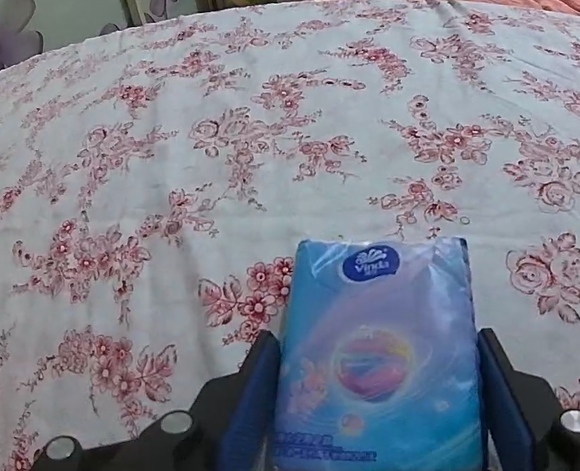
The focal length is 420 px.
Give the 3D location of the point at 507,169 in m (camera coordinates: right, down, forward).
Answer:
(0.094, -0.030, 0.164)

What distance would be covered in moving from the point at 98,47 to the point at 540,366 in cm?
42.5

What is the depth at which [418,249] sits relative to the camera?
11.6 centimetres

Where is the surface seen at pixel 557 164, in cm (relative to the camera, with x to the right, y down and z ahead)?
(12.0, -3.4, 16.1)

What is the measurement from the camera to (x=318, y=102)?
214mm

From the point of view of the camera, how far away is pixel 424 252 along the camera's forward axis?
0.11m

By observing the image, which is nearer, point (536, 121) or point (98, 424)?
point (98, 424)

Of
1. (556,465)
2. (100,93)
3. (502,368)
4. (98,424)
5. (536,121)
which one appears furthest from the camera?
(100,93)

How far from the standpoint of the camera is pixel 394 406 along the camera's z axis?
0.09 metres

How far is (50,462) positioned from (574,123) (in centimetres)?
25.1

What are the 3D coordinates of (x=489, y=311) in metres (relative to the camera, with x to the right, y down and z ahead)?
(0.065, 0.025, 0.125)

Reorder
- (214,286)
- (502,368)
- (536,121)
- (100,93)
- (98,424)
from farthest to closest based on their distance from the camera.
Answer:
(100,93)
(536,121)
(214,286)
(98,424)
(502,368)

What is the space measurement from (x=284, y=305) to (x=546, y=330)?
0.09 metres

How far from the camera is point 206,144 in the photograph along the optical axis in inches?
8.10

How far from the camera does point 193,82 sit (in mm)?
253

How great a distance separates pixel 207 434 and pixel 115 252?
0.11m

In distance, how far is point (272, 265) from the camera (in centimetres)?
15.1

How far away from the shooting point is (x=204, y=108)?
0.749 feet

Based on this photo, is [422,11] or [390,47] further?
[422,11]

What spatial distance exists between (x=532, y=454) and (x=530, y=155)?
149mm

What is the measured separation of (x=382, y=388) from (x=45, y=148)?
25.6cm

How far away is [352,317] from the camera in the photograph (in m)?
0.11

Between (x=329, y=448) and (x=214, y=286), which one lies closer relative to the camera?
(x=329, y=448)
